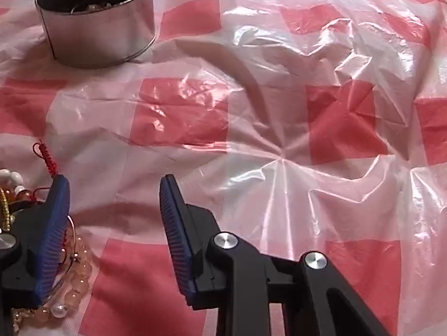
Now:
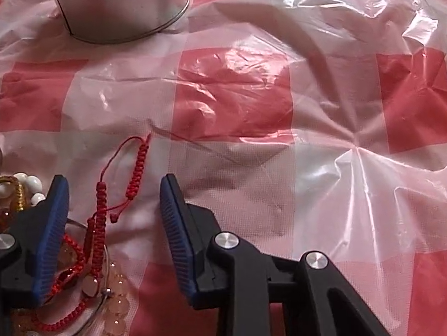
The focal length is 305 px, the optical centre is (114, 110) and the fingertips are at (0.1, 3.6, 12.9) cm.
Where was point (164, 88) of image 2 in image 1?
[126, 107]
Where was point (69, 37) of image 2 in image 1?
[53, 60]
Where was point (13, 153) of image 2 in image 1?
[0, 152]
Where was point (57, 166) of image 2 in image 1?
[38, 163]
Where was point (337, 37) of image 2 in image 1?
[273, 71]
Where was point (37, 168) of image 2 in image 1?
[20, 166]
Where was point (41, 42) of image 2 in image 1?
[29, 62]
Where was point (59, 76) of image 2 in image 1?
[44, 93]
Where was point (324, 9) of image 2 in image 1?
[265, 48]
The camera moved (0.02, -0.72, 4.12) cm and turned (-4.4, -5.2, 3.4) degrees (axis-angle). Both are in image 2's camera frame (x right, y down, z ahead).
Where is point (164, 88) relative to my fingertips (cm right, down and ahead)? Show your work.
Same point in image 1: (126, 107)
Lens distortion: small
With the camera's turn undone = (126, 107) rotated by (4.4, 5.2, -3.4) degrees = (153, 82)
Parallax in x = 153 - 164 = -11 px
Pixels from centre = 153 - 114 = 39 px
Depth = (focal length · move right - pixels from centre · move ahead) / parallax = (305 · 0.02 - 39 · 4.12) / (-11) = (6.1 - 160.68) / (-11) = -154.58 / (-11) = 14.1 cm
Right of the camera = (x - centre x) · depth / focal length = (164 - 114) · 14.1 / 305 = 2.3 cm
Down from the camera = (y - centre y) · depth / focal length = (88 - 110) · 14.1 / 305 = -1.0 cm
Offset = (right, down, depth) - fingertips = (2.3, -1.0, 14.1) - (0.1, 3.6, 12.9) = (2.2, -4.6, 1.2) cm
Between the fingers? no
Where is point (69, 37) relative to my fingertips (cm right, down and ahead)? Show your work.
Same point in image 1: (53, 60)
Lens distortion: small
With the camera's turn undone = (53, 60) rotated by (4.4, 5.2, -3.4) degrees = (77, 39)
Parallax in x = 77 - 69 = 8 px, too small to triangulate
Depth ≈ 21.7 cm
Right of the camera ≈ -3.3 cm
Down from the camera ≈ -5.4 cm
Offset = (right, down, depth) - fingertips = (-3.3, -5.4, 21.7) - (0.1, 3.6, 12.9) = (-3.4, -9.0, 8.8) cm
Between the fingers? no
